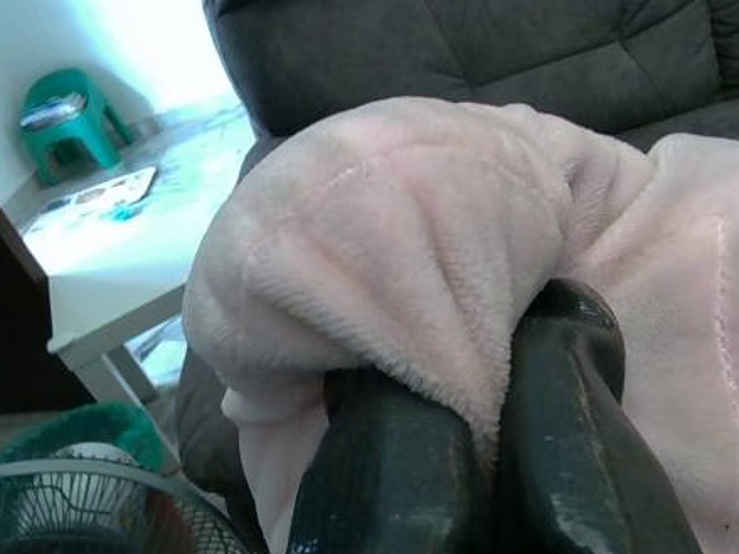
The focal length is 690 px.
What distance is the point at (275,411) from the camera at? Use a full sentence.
In this image, the depth of the point at (275,411) is roughly 4.1 in.
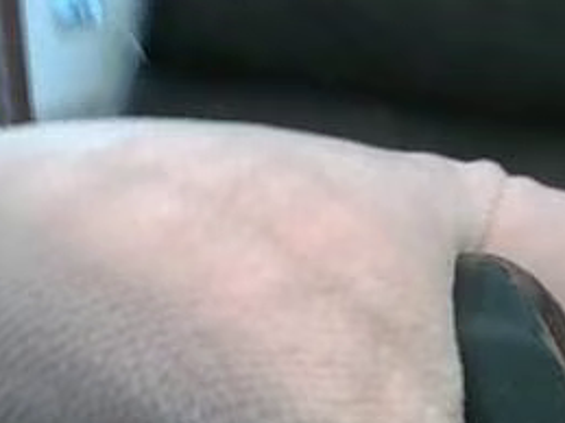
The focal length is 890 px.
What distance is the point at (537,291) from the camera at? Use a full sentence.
In this image, the depth of the point at (537,291) is roughly 3.3 in.
